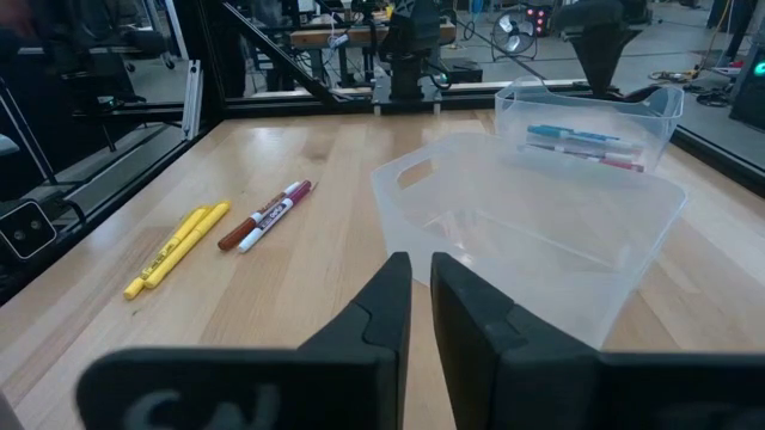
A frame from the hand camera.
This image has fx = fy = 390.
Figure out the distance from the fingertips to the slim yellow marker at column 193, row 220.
Roughly 14.1 in.
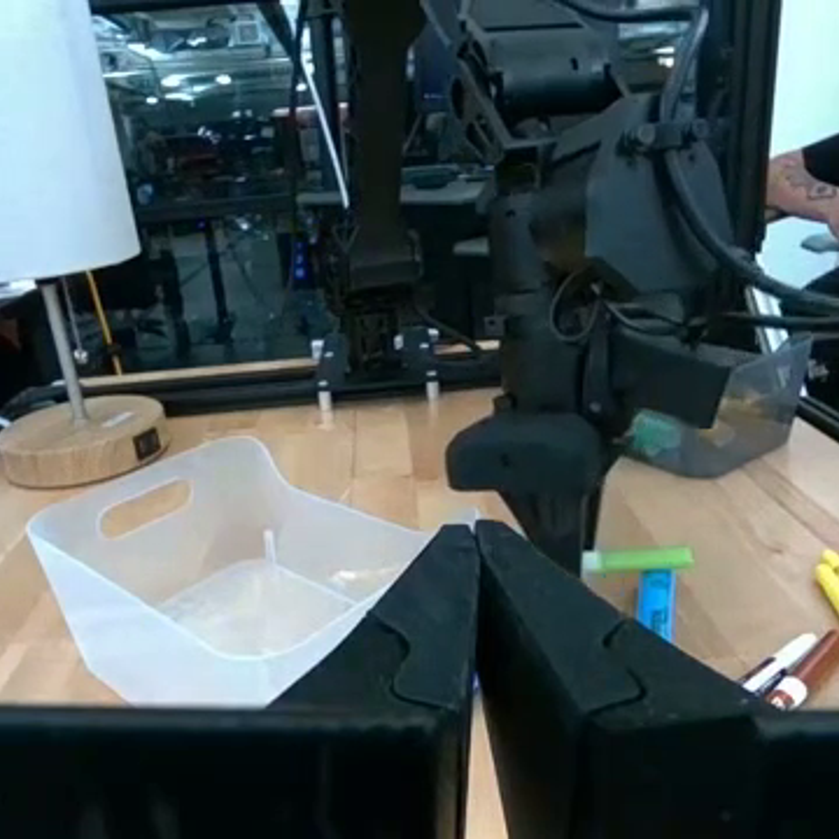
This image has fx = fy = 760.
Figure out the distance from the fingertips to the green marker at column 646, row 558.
Roughly 12.8 in.
